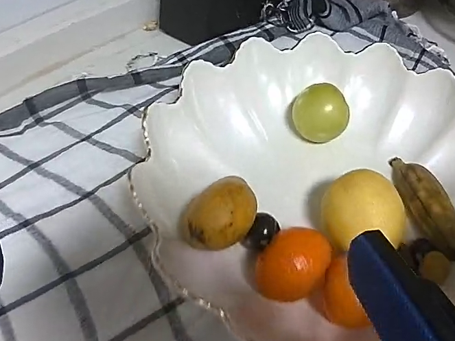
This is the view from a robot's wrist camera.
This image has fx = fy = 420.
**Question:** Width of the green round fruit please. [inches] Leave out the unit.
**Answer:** 1.9

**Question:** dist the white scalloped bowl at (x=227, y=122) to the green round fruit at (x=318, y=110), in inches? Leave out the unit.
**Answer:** 3.0

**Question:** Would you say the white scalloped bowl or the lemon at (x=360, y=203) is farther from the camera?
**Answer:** white scalloped bowl

